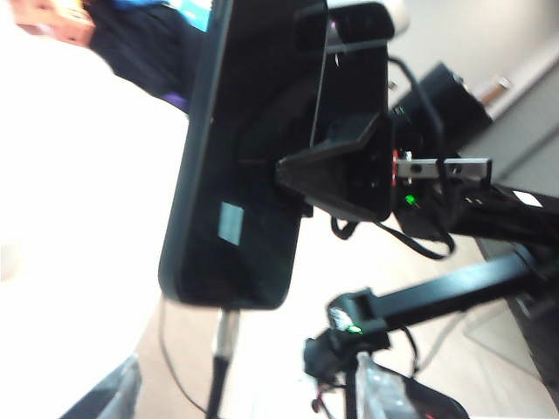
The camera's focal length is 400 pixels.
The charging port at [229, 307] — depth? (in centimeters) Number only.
16.3
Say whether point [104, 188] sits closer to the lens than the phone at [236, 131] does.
no
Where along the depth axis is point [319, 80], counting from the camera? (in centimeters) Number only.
20.7
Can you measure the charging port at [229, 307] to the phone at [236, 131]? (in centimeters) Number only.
7.2
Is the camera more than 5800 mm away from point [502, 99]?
no
